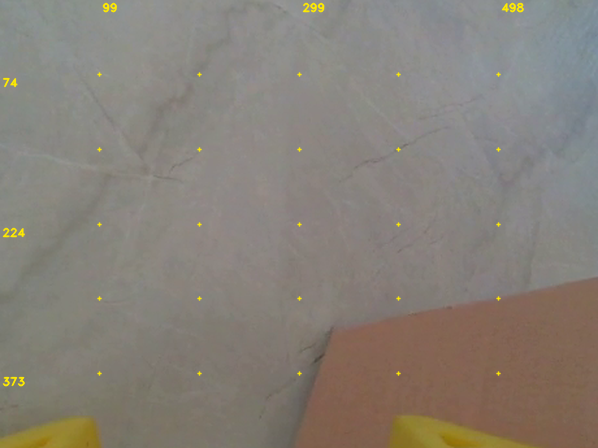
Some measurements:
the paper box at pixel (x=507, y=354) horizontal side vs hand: right
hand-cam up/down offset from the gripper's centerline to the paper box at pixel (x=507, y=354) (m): 0.007 up
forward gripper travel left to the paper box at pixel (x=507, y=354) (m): 0.016
